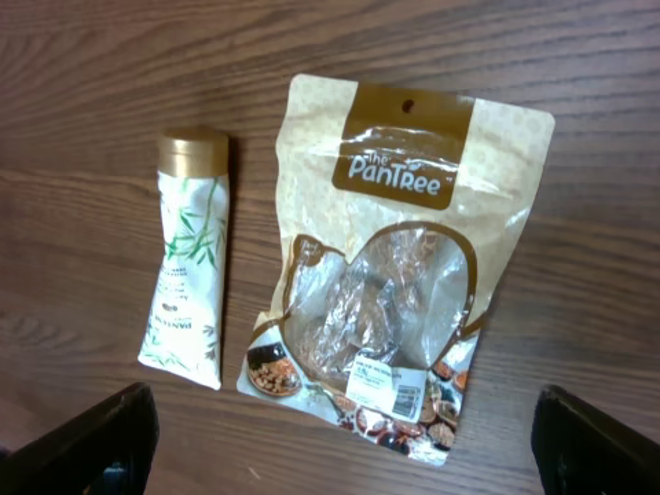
In this image, the depth of the spot at (139, 98) is roughly 14.3 inches.
The camera is separated from the spot at (616, 65) by 8.7 inches.
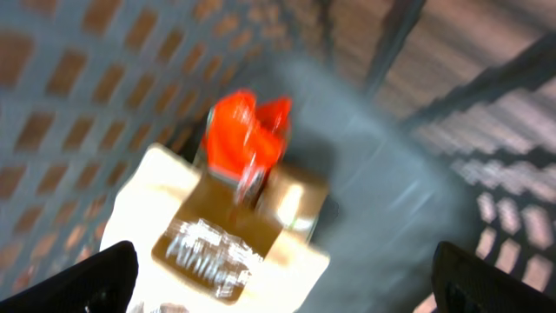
In this image, the depth of the spot at (277, 54) is roughly 9.2 inches.
The camera is separated from the spot at (139, 258) by 8.4 inches.
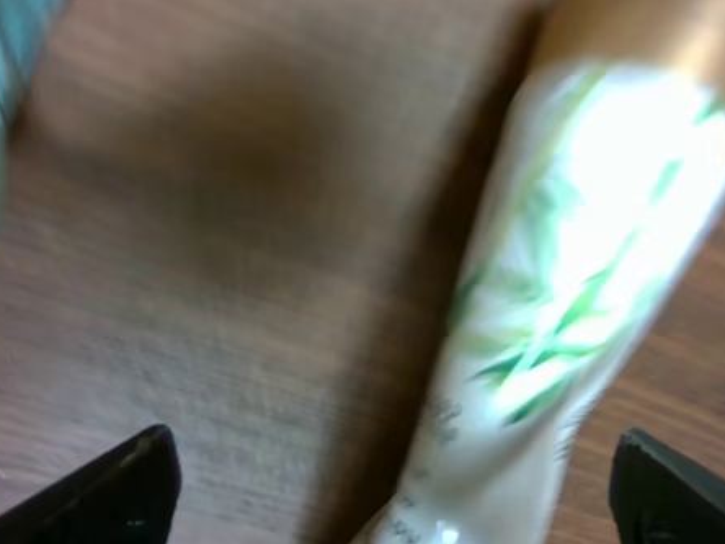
In this image, the depth of the spot at (17, 211) is roughly 5.0 inches.
The camera is separated from the spot at (213, 479) by 5.8 inches.
